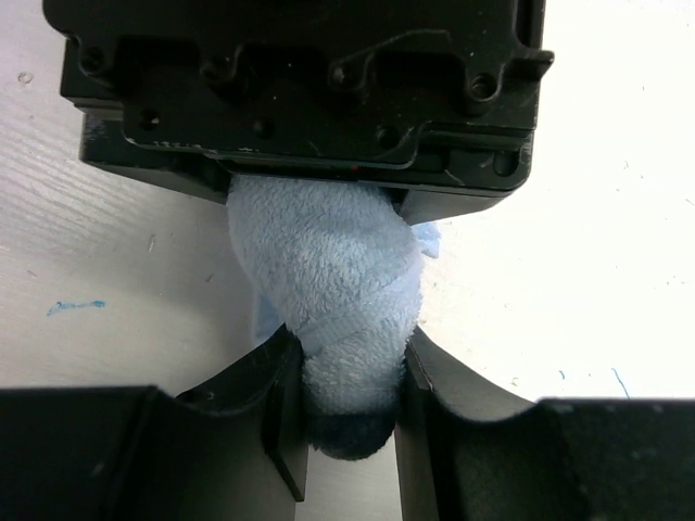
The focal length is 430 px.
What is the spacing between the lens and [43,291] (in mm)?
136

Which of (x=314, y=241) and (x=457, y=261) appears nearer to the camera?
(x=314, y=241)

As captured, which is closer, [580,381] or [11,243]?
[11,243]

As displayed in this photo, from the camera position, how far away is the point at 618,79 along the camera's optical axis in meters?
0.27

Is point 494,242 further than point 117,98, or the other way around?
point 494,242

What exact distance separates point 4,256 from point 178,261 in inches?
2.02

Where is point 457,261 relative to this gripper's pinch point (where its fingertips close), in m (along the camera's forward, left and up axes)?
(0.052, -0.049, 0.021)

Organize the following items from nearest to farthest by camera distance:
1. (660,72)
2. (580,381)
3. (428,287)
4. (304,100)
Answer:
(304,100) < (428,287) < (580,381) < (660,72)

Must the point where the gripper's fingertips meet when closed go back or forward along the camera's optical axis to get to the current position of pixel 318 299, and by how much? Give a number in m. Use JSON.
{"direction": "back", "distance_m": 0.051}

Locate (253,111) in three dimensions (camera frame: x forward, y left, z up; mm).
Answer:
(72, 17, 26)

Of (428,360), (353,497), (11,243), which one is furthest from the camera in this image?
(353,497)

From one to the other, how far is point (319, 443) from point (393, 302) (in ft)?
0.14

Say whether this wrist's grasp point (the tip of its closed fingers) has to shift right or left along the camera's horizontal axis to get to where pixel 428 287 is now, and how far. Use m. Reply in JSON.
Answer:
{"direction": "right", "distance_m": 0.034}

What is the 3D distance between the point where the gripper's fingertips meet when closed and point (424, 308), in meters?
0.05

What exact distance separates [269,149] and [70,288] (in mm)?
107

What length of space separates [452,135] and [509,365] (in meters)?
0.16

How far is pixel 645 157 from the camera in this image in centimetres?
27.2

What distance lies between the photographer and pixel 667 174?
10.95 inches

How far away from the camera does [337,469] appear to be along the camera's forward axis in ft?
0.54

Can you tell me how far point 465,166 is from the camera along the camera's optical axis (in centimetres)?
7.9

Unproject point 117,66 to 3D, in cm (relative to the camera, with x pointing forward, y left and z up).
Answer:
(6.8, 3.8, 3.2)

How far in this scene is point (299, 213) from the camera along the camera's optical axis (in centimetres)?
9.8

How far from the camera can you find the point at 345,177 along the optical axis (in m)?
0.09

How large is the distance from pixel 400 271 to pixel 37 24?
15.6 cm

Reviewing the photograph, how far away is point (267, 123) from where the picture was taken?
73 mm

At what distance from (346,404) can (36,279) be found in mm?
110

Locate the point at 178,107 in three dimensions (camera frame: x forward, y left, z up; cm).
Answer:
(7.2, 3.0, 2.7)
